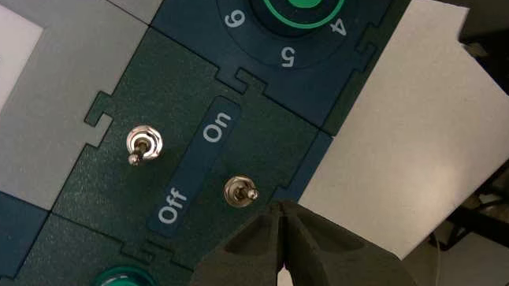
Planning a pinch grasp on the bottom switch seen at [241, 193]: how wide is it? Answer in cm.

1.7 centimeters

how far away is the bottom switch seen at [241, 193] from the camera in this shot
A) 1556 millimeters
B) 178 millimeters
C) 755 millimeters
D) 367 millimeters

B

